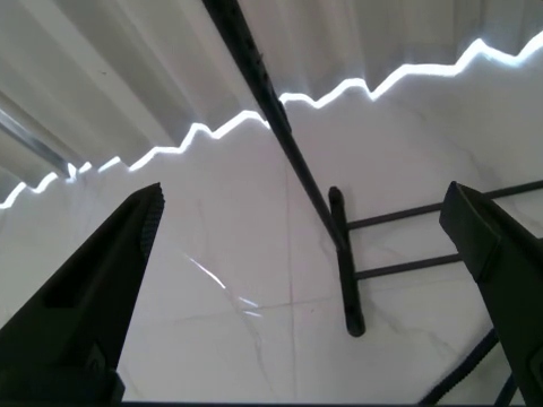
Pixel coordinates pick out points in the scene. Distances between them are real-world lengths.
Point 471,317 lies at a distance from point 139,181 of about one hundred ten centimetres.
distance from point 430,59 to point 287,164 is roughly fifty-six centimetres
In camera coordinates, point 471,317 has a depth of seventy-six centimetres.
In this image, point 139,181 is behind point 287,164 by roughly seventeen centimetres.
